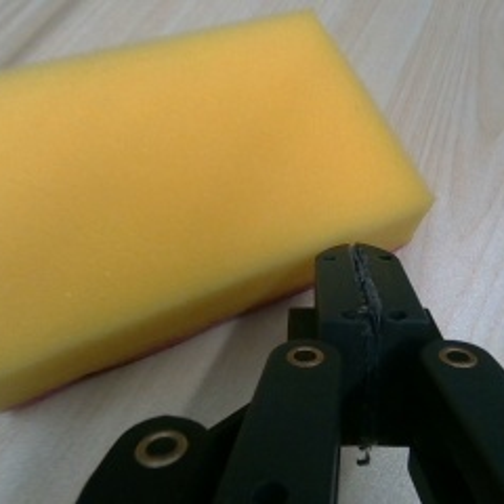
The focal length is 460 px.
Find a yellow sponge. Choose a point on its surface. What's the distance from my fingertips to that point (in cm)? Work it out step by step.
Where the fingertips would meet: pixel (351, 282), depth ≈ 11.4 cm
Yellow sponge: pixel (122, 185), depth ≈ 10.2 cm
Forward = object depth - fingertip depth = 10.2 - 11.4 = -1.2 cm
Right of the fingertips ≈ -5.2 cm
Down from the fingertips ≈ -2.2 cm
Straight-line distance = sqrt(forward^2 + right^2 + down^2) = sqrt((-1.2)^2 + (-5.2)^2 + (-2.2)^2) = 5.8 cm
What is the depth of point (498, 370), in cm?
6.7
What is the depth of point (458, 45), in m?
0.18
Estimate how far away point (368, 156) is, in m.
0.12
